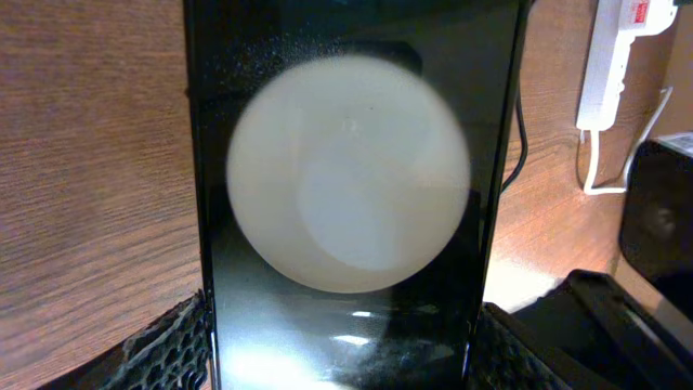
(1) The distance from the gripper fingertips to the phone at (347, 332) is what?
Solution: 4 millimetres
